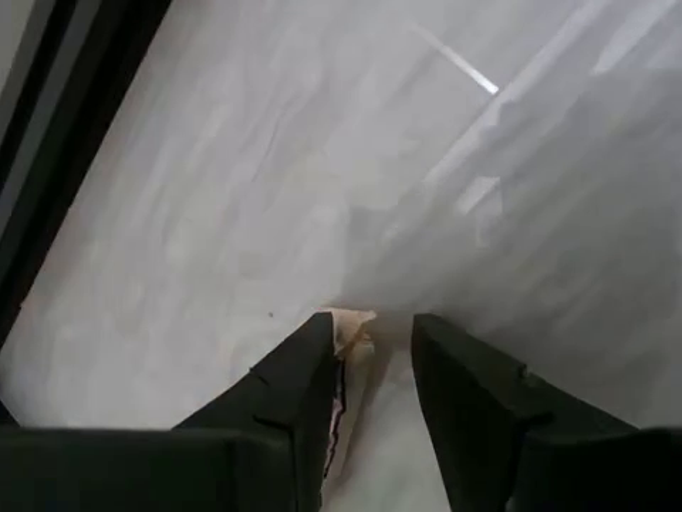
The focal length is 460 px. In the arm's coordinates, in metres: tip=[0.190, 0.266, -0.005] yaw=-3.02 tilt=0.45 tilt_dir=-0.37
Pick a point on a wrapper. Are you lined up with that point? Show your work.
Wrapper: at (355, 320)
Where the gripper would land: (376, 341)
Error right in the picture ≈ -0.004 m
Error up in the picture ≈ 0.006 m
Picture right, in the arm's axes = (cos(yaw), sin(yaw)) = (cos(-3.02), sin(-3.02)) = (-0.993, -0.121)
Picture up, in the arm's axes = (-sin(yaw), cos(yaw)) = (0.121, -0.993)
Move = error right · picture right + error up · picture up = -0.004 · (-0.993, -0.121) + 0.006 · (0.121, -0.993) = (0.005, -0.005) m
Goal = tip + move = (0.190, 0.266) + (0.005, -0.005) = (0.195, 0.261) m
Length of the move = √(0.005² + (-0.005)²) = 0.007 m
Lined up (within 0.02 m)? 0.007 < 0.02, so yes
